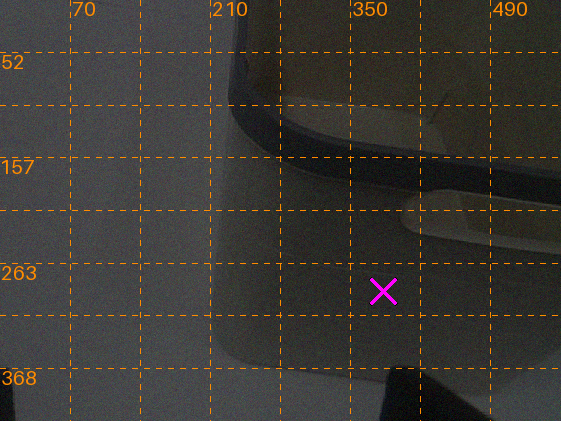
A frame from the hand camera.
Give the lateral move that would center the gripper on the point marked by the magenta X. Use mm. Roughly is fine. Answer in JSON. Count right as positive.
{"right_mm": 100}
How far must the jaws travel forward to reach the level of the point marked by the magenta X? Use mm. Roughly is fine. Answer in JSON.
{"estimate_mm": 174}
